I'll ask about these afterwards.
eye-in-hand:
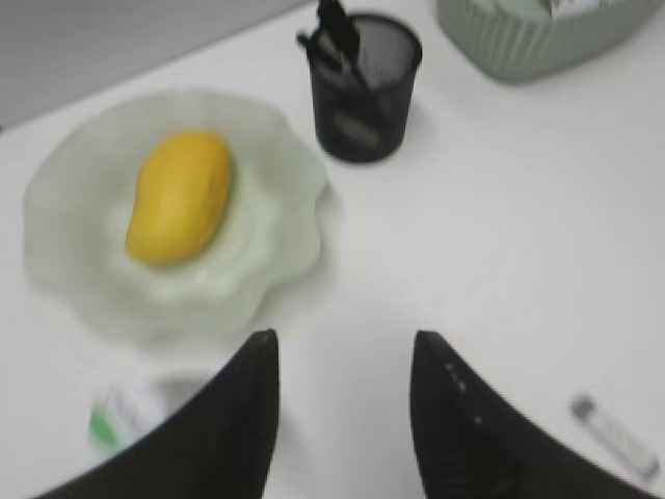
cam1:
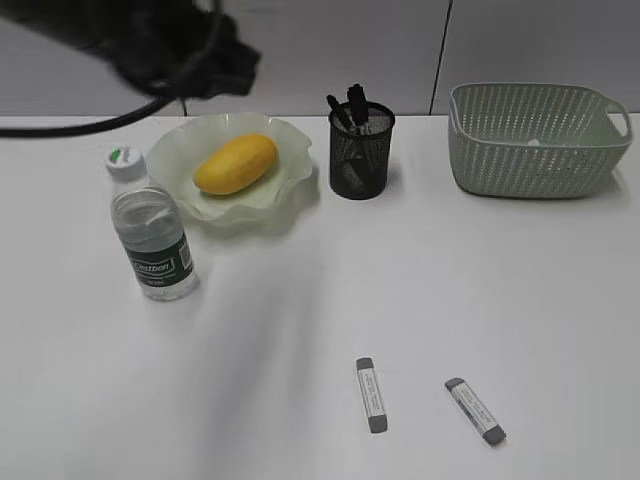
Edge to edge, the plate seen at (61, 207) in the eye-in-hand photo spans 197 millimetres.
